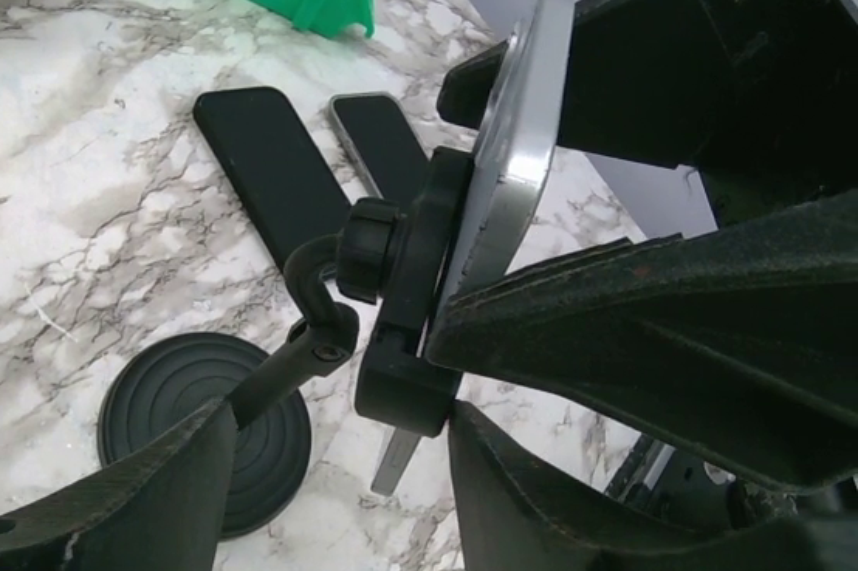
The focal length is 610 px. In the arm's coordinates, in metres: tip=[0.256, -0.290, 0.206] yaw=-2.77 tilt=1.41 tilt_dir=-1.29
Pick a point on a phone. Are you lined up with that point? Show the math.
Phone: pixel (291, 195)
Where the gripper would land if lowered straight down: (340, 415)
Error right in the image ≈ 0.045 m (measured parallel to the ground, though from here the point appears left of the landing spot)
Error up in the image ≈ 0.231 m
Image right, in the arm's axes = (cos(yaw), sin(yaw)) = (cos(-2.77), sin(-2.77)) = (-0.932, -0.363)
Image up, in the arm's axes = (-sin(yaw), cos(yaw)) = (0.363, -0.932)
Move = error right × image right + error up × image up = 0.045 × (-0.932, -0.363) + 0.231 × (0.363, -0.932) = (0.042, -0.232) m
Target = tip + move = (0.256, -0.290) + (0.042, -0.232) = (0.298, -0.522) m
Length of the move = √(0.042² + (-0.232)²) = 0.236 m
Lined up (within 0.02 m)? 0.236 ≥ 0.02, so no
